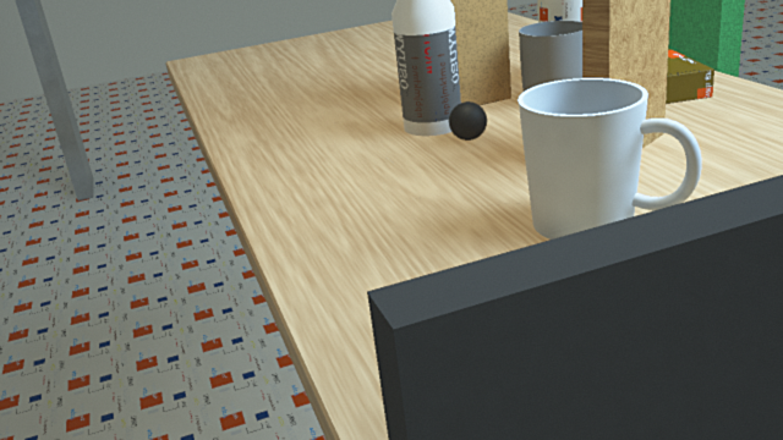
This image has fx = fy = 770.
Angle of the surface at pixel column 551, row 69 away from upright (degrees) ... 2°
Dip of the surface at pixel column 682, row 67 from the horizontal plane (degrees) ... 1°
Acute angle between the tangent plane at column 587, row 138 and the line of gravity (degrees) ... 4°
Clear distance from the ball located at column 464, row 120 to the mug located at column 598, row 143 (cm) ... 17cm
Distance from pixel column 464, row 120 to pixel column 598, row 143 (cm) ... 26cm
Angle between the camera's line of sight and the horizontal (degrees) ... 25°
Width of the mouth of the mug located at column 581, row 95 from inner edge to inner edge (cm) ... 8cm
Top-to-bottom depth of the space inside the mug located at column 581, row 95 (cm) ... 10cm
